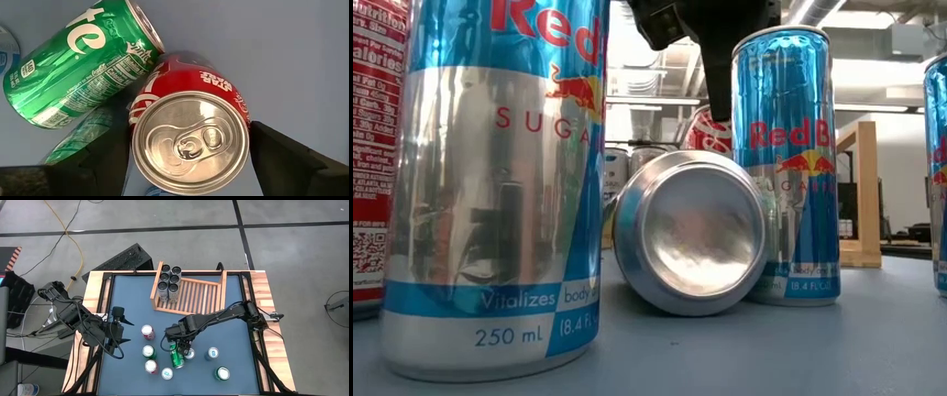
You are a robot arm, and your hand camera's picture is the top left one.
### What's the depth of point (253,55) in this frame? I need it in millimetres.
about 194 millimetres

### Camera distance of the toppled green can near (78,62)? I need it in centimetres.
about 12.7 centimetres

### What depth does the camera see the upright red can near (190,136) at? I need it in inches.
about 3.7 inches

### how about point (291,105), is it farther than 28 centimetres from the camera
nope

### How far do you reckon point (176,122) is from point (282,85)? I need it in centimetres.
about 14.9 centimetres

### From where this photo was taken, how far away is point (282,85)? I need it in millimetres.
about 202 millimetres

